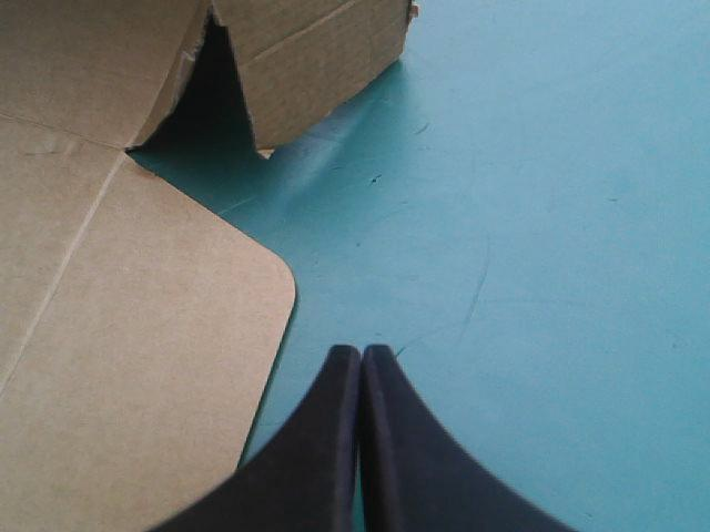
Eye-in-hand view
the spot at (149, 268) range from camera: 21.7 cm.
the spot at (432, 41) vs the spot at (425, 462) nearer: The spot at (425, 462).
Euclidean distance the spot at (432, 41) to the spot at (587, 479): 19.4 cm.
